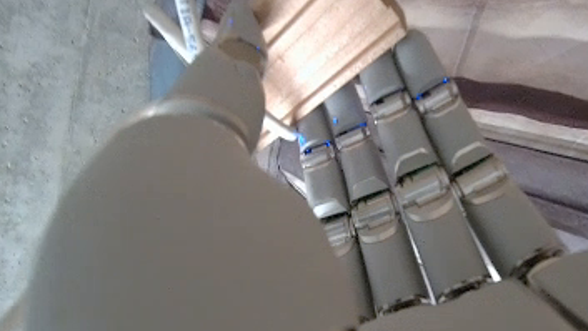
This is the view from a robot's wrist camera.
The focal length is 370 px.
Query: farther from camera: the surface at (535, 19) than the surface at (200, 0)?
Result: No.
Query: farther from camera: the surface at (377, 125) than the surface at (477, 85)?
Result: No.
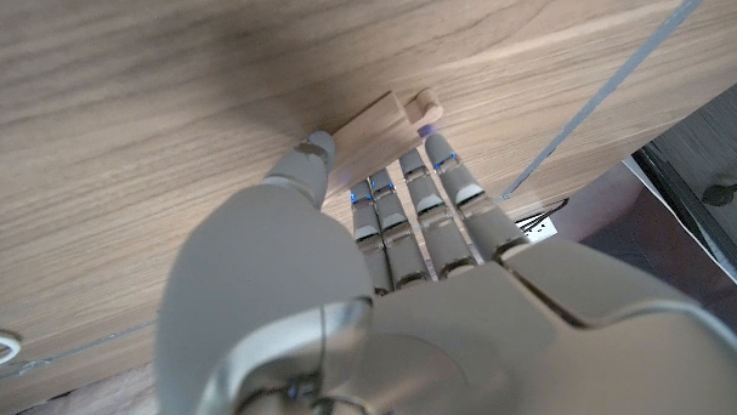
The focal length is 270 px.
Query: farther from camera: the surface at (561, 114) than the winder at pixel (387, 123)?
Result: Yes.
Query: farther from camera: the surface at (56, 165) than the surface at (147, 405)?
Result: No.
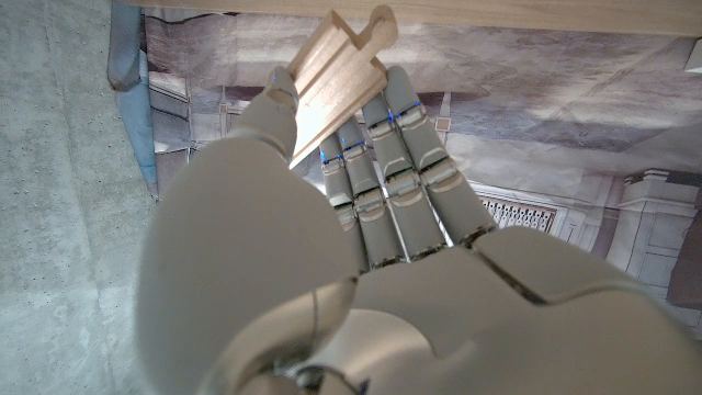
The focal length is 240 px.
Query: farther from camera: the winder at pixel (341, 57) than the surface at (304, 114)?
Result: No.
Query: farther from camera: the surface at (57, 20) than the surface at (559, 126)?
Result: Yes.
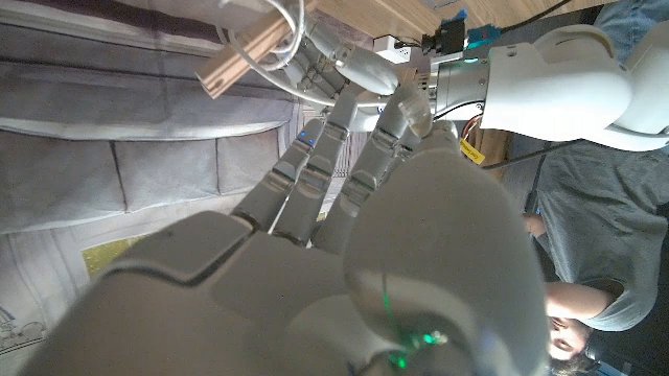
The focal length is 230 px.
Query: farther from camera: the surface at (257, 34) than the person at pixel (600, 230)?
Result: No.
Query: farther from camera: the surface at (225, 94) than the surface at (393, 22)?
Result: No.
